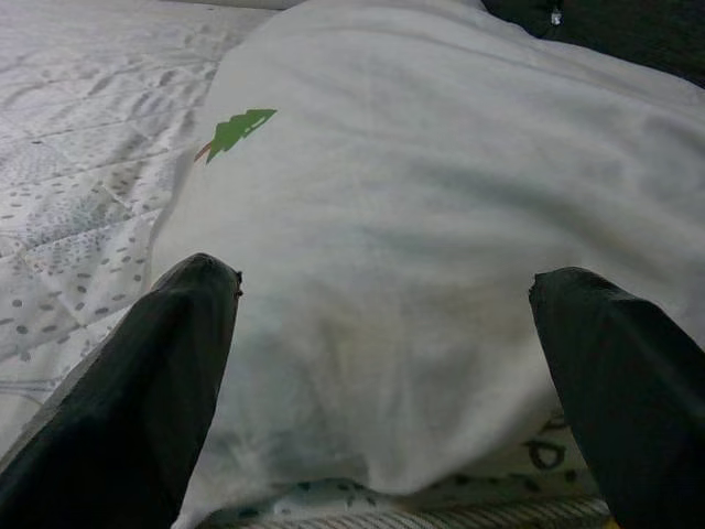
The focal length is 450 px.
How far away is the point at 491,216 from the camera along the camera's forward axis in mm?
176

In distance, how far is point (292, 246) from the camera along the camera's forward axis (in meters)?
0.186

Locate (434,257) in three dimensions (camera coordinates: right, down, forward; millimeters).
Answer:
(32, -1, 175)

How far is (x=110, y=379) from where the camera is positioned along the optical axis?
58mm

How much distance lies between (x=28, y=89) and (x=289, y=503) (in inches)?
26.56

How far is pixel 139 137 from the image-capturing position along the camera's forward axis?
1.752 ft

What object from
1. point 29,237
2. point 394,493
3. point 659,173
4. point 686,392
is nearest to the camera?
point 686,392

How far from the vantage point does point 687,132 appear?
0.177 m

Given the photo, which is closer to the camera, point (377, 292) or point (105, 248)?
point (377, 292)

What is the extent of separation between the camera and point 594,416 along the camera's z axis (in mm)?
80

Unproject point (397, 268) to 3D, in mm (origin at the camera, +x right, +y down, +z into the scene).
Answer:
(17, 3, 176)

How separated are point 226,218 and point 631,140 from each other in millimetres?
173

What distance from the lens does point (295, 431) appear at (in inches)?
7.39

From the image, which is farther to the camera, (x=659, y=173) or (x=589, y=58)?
(x=589, y=58)

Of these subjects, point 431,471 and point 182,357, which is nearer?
point 182,357

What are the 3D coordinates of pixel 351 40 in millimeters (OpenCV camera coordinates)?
(-1, -132, 271)

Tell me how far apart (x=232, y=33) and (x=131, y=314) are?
107.1cm

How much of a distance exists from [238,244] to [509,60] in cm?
16.5

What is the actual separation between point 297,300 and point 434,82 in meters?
0.128

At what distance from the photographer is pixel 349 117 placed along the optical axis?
0.218 m

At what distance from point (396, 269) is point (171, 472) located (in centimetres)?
12.0

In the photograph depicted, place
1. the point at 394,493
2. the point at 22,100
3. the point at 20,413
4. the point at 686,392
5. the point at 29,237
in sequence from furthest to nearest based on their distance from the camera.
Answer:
the point at 22,100 > the point at 29,237 > the point at 20,413 > the point at 394,493 > the point at 686,392

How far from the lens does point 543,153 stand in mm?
181
